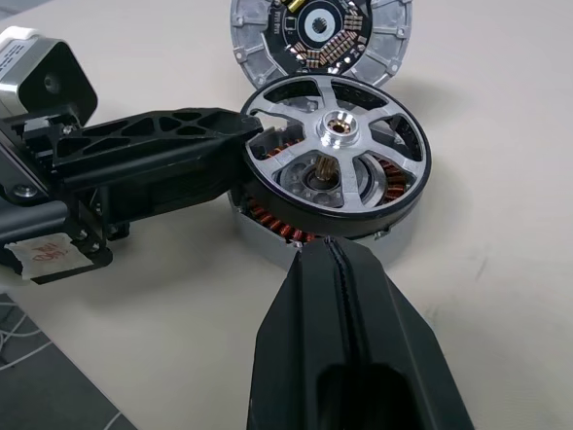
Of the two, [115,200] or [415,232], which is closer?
[115,200]

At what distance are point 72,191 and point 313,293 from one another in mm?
101

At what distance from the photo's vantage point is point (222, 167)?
155 mm

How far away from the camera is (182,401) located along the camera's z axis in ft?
0.495

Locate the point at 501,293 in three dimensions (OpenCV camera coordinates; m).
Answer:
(0.091, 0.033, 0.163)

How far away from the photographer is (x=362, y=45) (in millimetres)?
200

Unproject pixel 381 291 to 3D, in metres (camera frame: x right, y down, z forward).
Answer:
(0.017, 0.014, 0.070)

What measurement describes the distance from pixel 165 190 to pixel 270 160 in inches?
1.71

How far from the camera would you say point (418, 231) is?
0.618ft

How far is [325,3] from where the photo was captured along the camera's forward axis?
0.194m

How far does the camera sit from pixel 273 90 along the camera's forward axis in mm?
185

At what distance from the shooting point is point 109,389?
15.7 cm

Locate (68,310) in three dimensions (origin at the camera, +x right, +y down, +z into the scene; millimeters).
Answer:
(-105, 46, 183)

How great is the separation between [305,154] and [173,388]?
110 millimetres

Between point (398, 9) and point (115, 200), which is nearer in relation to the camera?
point (115, 200)

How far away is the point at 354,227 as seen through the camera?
0.156m

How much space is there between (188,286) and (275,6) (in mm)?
148

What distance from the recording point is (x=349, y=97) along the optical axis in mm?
200

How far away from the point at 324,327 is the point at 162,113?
11.7 cm

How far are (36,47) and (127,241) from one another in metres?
0.101
